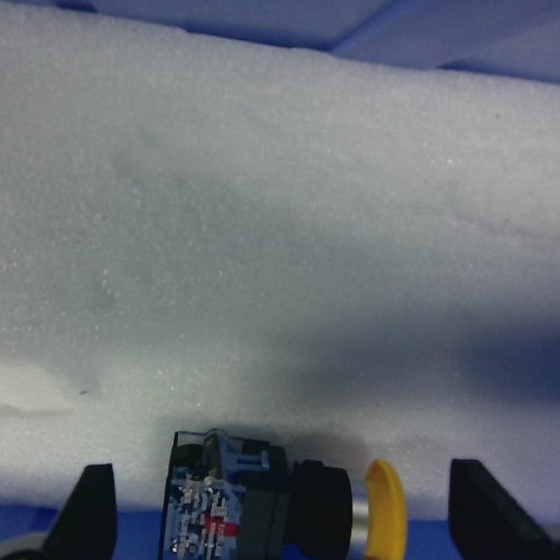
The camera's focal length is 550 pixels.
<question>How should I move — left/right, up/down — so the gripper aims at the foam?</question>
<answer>left 39 millimeters, up 71 millimeters</answer>
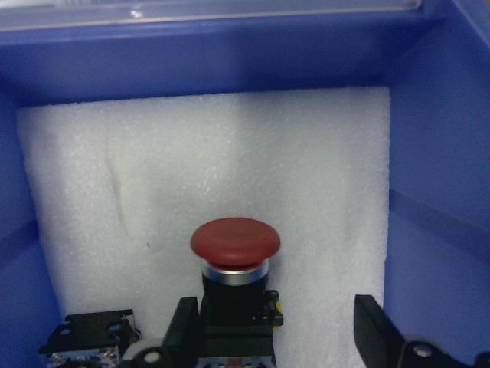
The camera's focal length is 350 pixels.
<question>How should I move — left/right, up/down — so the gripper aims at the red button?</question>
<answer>left 18 millimeters, up 35 millimeters</answer>
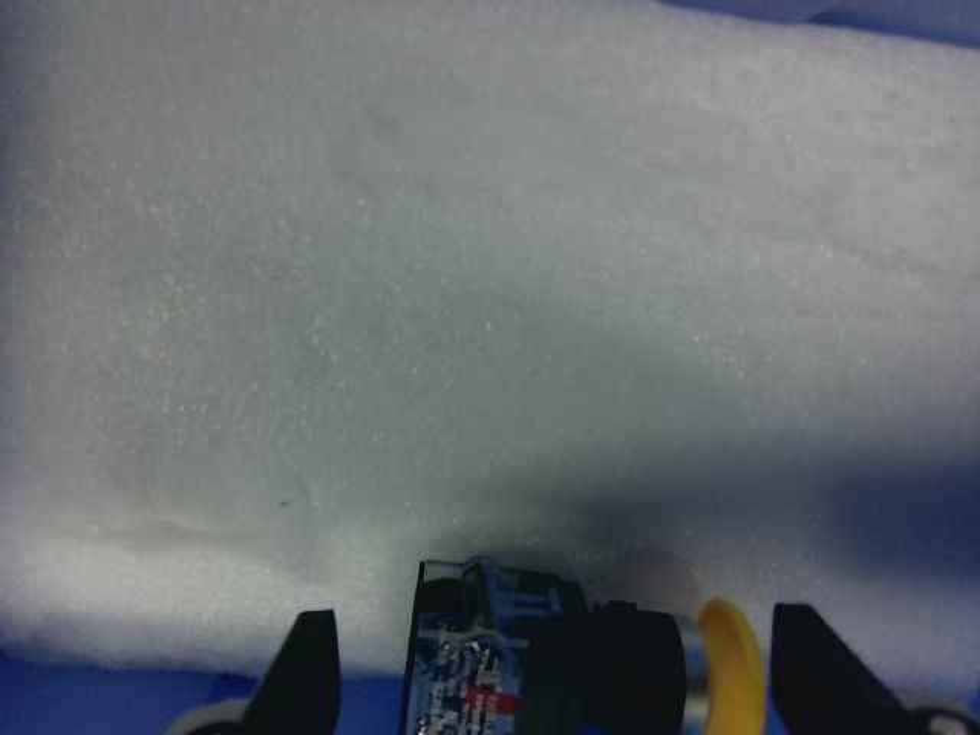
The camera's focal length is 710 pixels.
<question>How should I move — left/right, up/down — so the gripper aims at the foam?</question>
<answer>right 11 millimeters, up 75 millimeters</answer>
